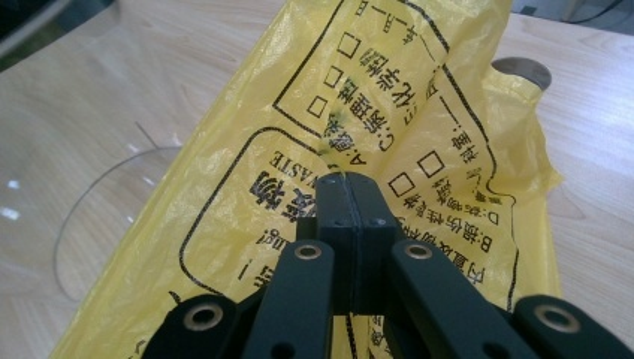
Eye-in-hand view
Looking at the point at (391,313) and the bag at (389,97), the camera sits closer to the point at (391,313).
